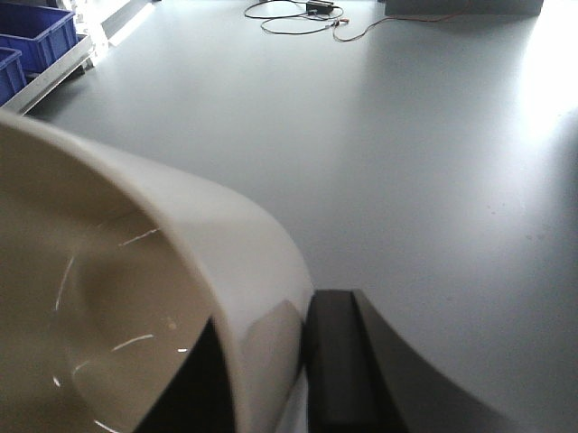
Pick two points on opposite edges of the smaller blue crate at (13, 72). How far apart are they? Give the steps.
Actual span ~ 19.9 cm
Endpoints: (13, 50), (13, 96)
Span in the image = 96 - 50 = 46 px
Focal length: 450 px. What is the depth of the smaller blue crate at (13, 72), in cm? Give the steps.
Distance from the camera = focal length * actual span / span in the image = 450 * 19.9 / 46 = 194.7 cm
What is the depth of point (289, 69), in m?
2.317
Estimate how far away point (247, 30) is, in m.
2.729
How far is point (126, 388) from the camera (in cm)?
15.6
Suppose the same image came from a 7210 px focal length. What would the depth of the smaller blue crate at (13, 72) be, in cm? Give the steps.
Distance from the camera = focal length * actual span / span in the image = 7210 * 19.9 / 46 = 3119.1 cm
